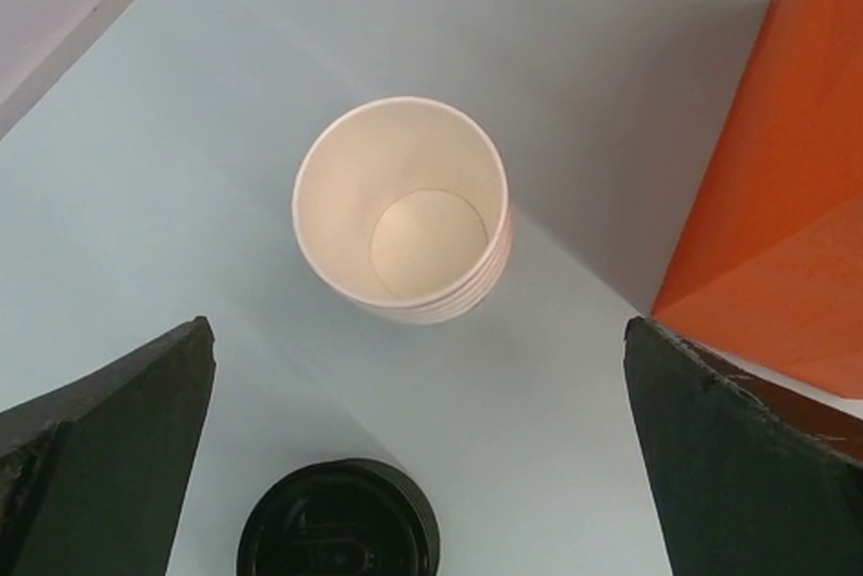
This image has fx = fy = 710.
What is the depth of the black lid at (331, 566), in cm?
33.0
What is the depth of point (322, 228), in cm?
31.5
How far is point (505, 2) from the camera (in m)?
0.449
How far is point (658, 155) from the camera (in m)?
0.414
